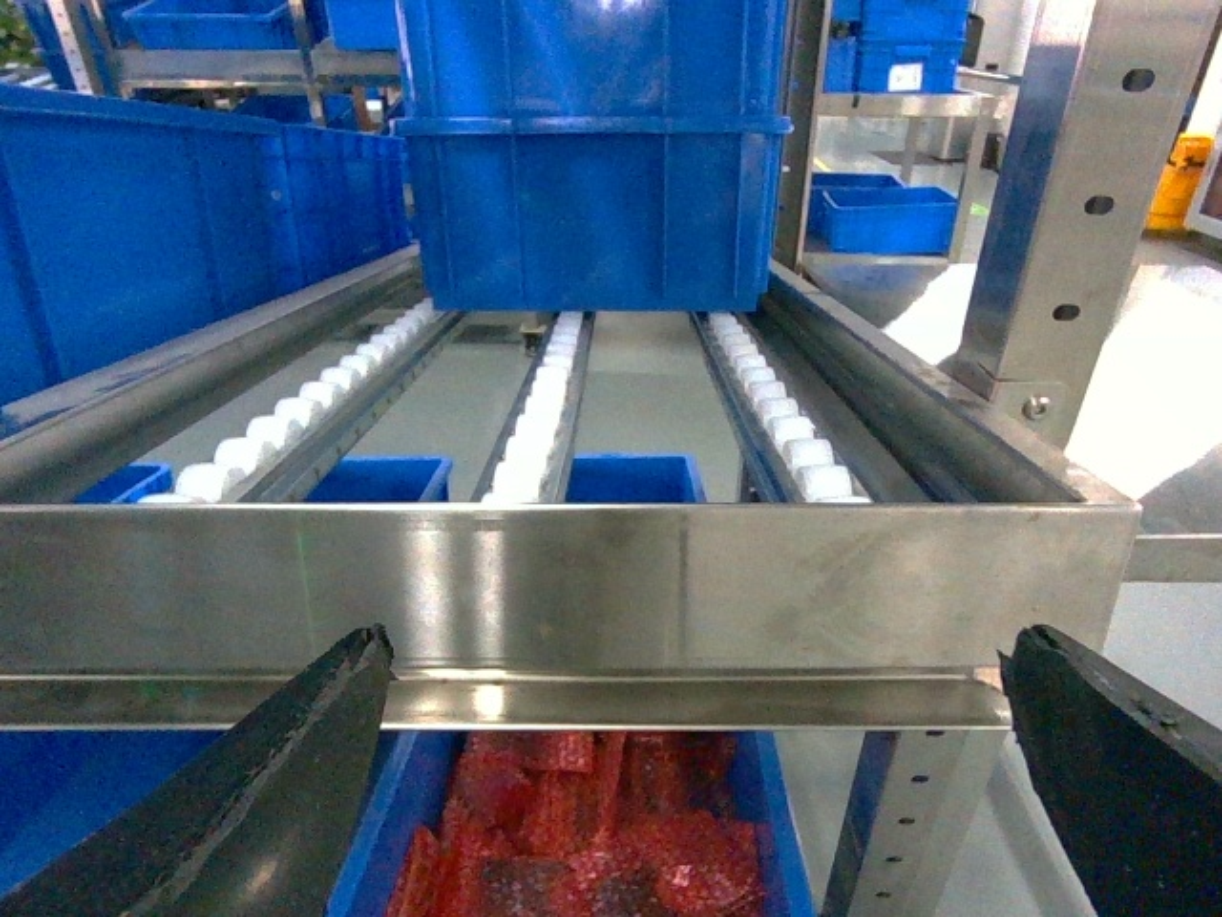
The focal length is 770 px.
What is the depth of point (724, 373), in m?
0.56
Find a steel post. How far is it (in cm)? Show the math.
Location: (1068, 211)
Opposite edges: (1001, 174), (1141, 223)
Apparent size = √((1141 − 1001)² + (223 − 174)²) = 148 px
Real size ≈ 6.3 cm
Distance from the camera = focal length × real size / apparent size = 770 × 6.3 / 148 = 32.8 cm
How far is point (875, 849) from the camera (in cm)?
59.1
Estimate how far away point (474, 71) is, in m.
0.65
